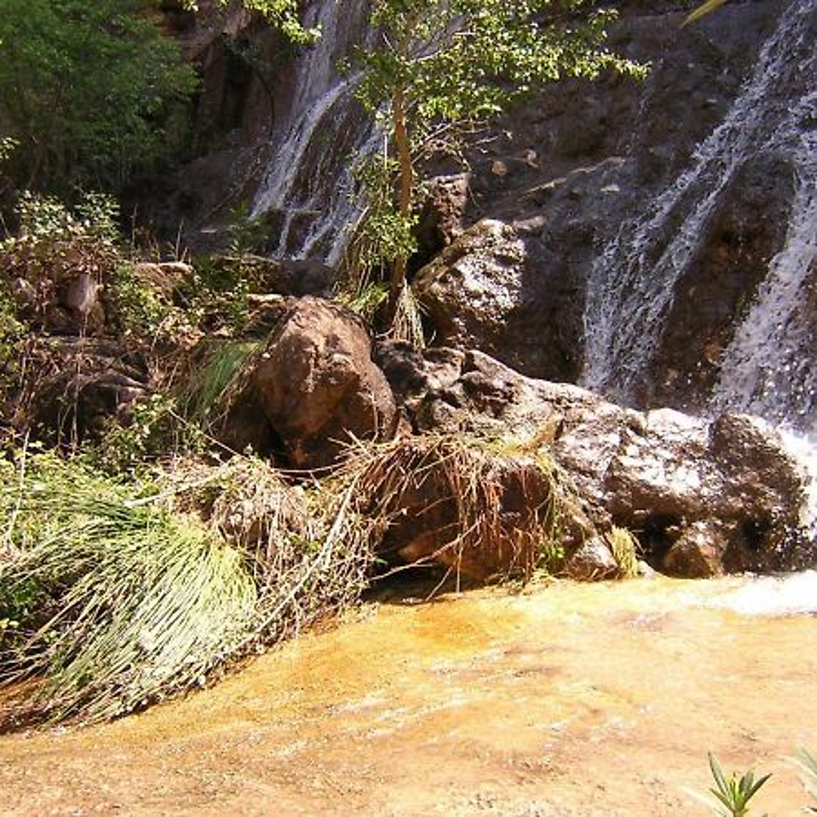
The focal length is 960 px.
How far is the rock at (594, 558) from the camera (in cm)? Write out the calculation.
Edges: (564, 566), (617, 566)
Physical size ≈ 26.9 cm
Size in the image = 617 - 564 = 53 px
Depth = focal length × physical size / size in the image = 960 × 26.9 / 53 = 487.2 cm
